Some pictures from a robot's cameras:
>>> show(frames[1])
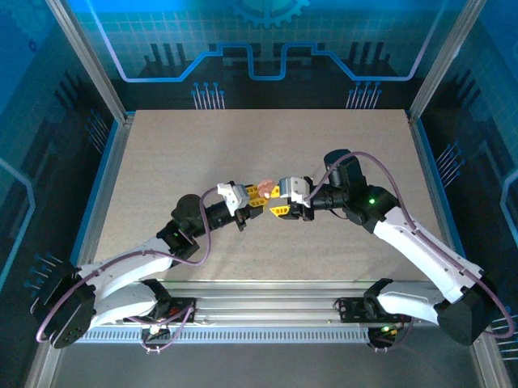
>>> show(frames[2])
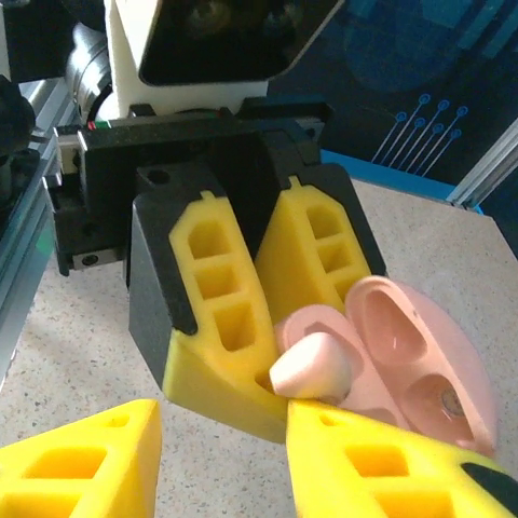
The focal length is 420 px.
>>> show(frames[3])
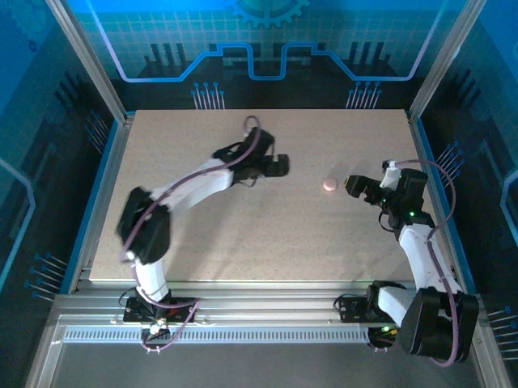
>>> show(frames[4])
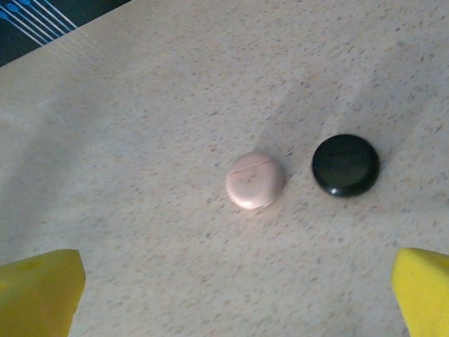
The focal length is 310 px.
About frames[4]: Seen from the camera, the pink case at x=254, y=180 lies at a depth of 25.7 centimetres.
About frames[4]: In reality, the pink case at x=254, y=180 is 4.8 centimetres wide.
